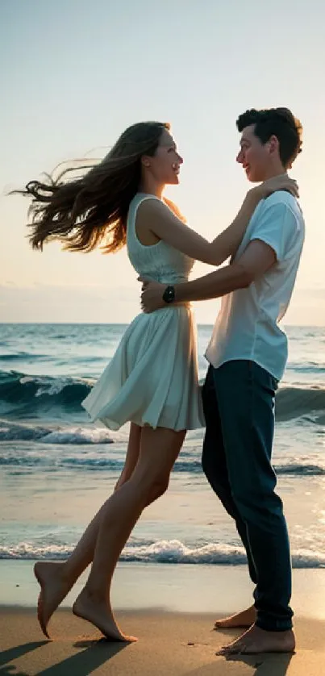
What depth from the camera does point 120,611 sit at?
414cm

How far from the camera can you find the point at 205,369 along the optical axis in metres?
21.4

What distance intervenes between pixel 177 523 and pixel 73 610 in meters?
2.49

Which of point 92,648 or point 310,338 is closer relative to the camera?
point 92,648

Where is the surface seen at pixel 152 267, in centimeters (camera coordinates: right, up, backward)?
(-4, 24, -371)

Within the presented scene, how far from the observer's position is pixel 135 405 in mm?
3648

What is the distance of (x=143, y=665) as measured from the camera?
3.19 m

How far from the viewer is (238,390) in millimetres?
3432

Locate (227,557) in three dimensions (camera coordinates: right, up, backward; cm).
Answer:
(31, -103, -513)

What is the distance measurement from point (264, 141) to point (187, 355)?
75 centimetres

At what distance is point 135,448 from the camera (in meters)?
3.74

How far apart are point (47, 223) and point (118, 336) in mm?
29829

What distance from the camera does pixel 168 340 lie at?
365cm

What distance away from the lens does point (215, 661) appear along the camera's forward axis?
3.24 meters

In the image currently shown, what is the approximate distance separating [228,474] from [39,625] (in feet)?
2.96

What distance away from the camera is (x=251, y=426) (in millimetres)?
3416

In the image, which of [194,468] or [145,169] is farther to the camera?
[194,468]

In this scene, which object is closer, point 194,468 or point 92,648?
point 92,648

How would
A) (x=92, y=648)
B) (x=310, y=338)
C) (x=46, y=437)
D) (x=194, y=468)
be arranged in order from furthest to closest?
(x=310, y=338) > (x=46, y=437) > (x=194, y=468) > (x=92, y=648)

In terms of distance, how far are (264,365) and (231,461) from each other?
320mm

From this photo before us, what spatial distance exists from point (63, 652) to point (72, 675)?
28cm

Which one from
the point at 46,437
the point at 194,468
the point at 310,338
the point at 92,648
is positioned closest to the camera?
the point at 92,648

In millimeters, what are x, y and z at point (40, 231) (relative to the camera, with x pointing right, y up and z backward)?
(-432, 379, -3893)
